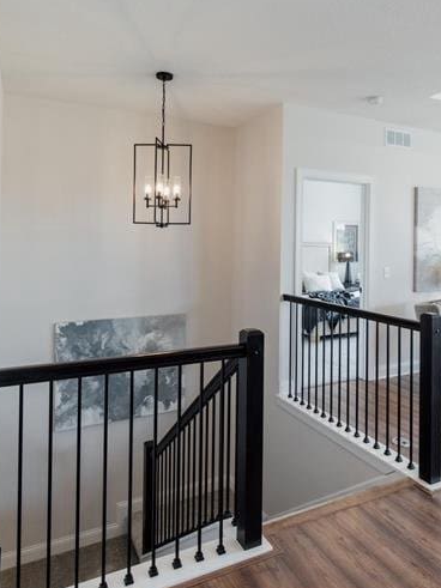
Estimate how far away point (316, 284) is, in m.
4.793
